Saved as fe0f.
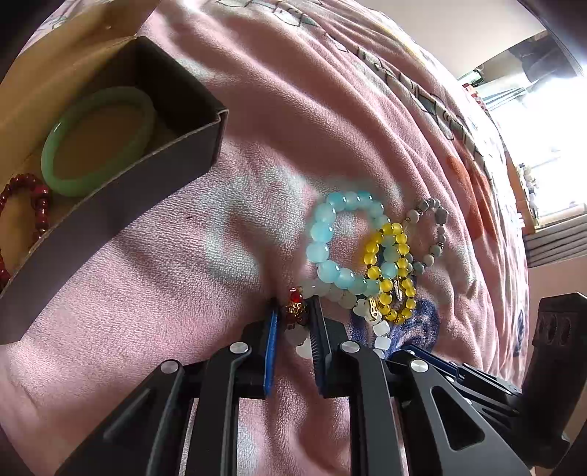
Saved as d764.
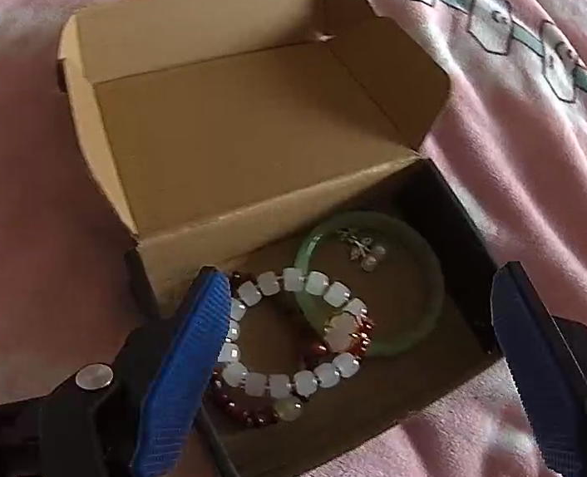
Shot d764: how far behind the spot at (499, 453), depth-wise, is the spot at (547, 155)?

6.1 centimeters

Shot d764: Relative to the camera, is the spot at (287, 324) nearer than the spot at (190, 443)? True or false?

false

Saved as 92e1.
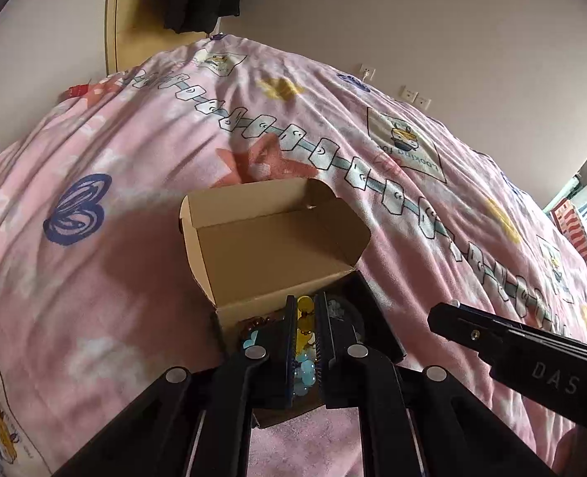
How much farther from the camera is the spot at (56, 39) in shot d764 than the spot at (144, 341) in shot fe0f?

17.4 centimeters

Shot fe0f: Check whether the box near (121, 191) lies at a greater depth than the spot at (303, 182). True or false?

false

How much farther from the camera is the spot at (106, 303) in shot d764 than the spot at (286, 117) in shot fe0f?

10.1 centimeters

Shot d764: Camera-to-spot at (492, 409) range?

23.1 centimeters

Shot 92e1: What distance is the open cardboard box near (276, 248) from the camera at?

25.3 centimeters

